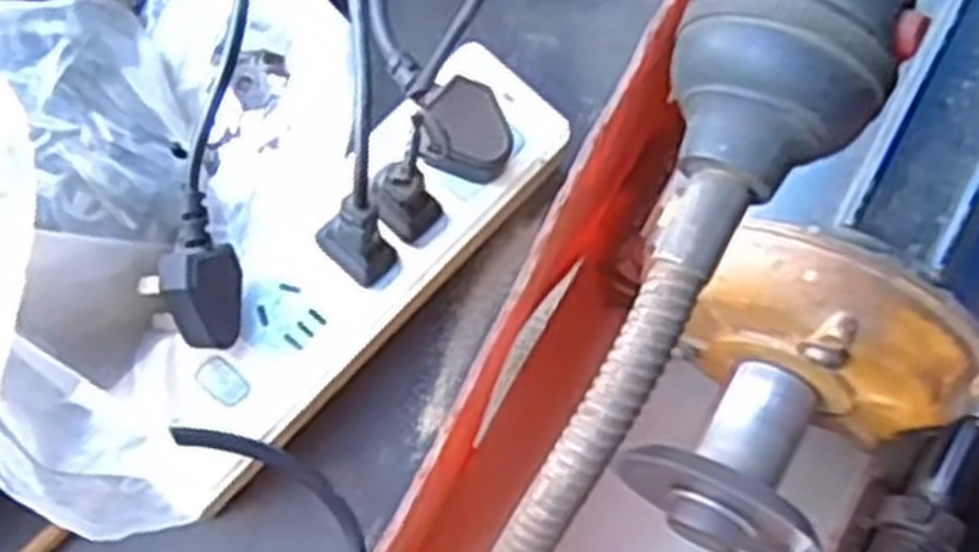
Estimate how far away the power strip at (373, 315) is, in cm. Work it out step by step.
Opposite edges: (289, 45), (289, 441)
True span ≈ 14.5 cm
Apparent span = 441 − 45 = 396 px
Focal length ≈ 1140 px
Distance = focal length × true span ÷ apparent span = 1140 × 14.5 ÷ 396 = 41.7 cm
